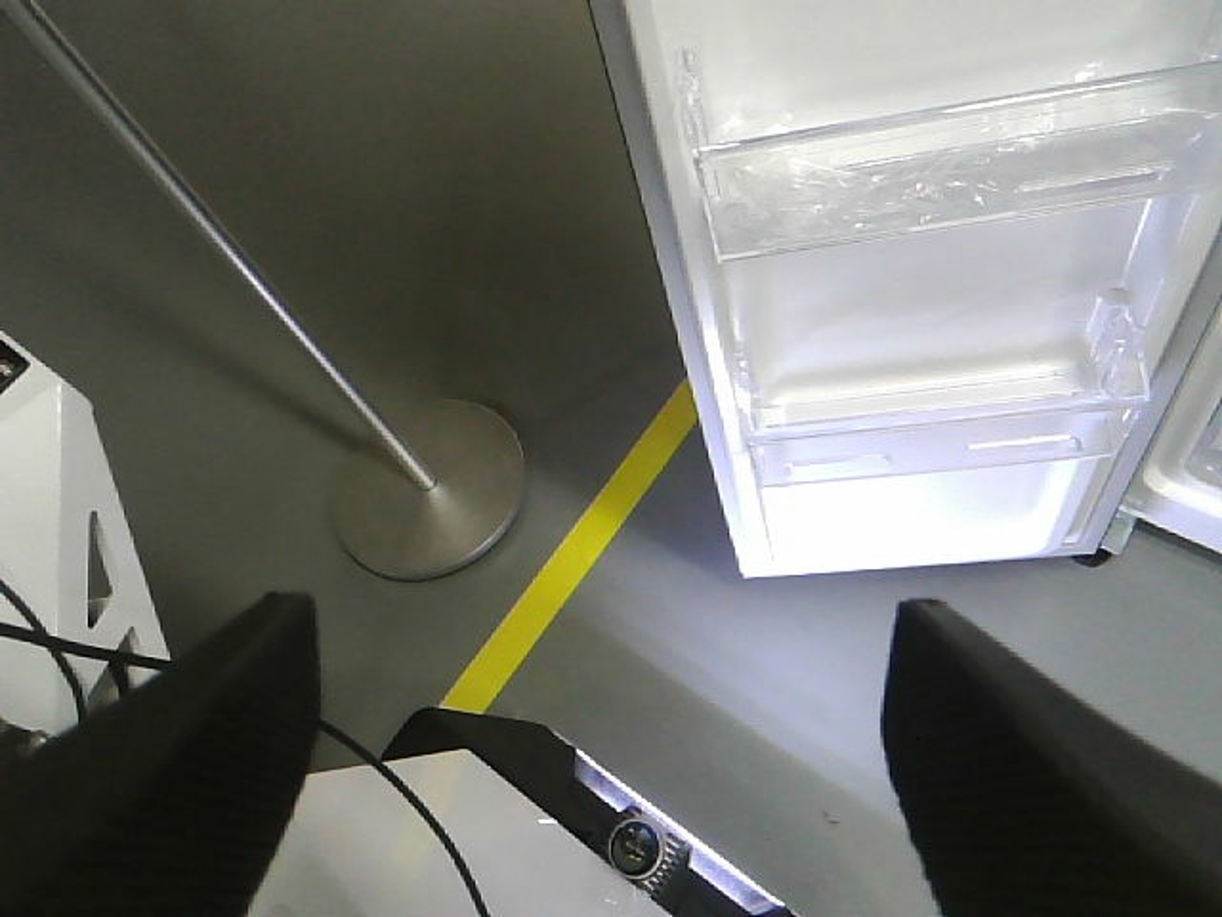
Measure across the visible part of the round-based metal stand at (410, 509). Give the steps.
Physical span ≈ 27.4 cm
Edge pixels: (350, 552), (514, 436)
Span in pixels = √((514 − 350)² + (552 − 436)²) = 201 px
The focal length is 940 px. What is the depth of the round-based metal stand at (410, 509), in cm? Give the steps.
Distance from the camera = focal length × physical span / span in pixels = 940 × 27.4 / 201 = 128.1 cm
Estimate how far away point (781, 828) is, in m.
1.002
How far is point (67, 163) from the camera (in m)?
2.092
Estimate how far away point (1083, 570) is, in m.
1.068
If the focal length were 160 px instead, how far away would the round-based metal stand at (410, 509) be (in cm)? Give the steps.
Distance from the camera = focal length × physical span / span in pixels = 160 × 27.4 / 201 = 21.8 cm
